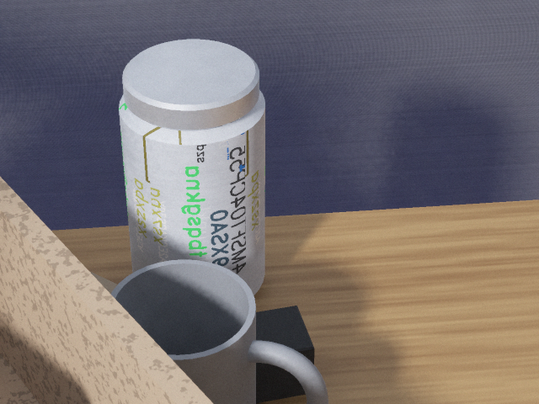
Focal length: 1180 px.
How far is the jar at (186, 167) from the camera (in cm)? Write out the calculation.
Actual span ≈ 7.3 cm
Endpoints: (124, 167), (264, 167)
Span in the image = 264 - 124 = 140 px
Distance = focal length × actual span / span in the image = 1180 × 7.3 / 140 = 61.5 cm
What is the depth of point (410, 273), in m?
0.688
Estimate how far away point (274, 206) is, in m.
1.181
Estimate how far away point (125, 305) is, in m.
0.551
